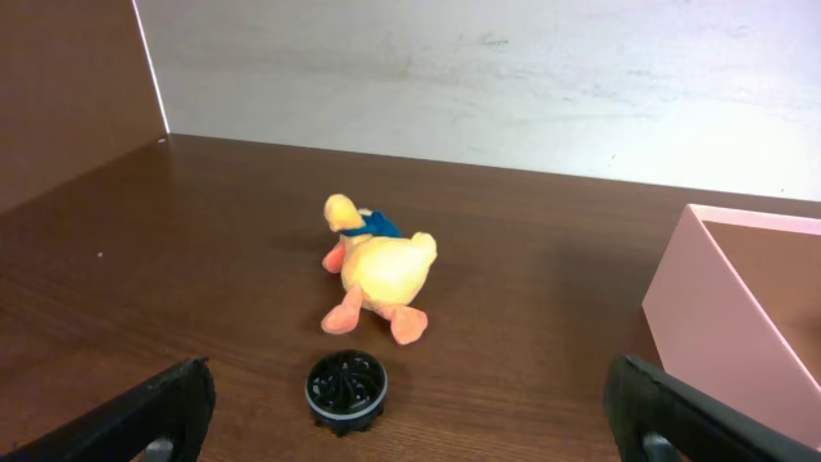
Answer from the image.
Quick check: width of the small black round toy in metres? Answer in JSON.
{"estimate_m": 0.049}

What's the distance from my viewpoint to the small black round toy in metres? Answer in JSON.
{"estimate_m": 0.259}

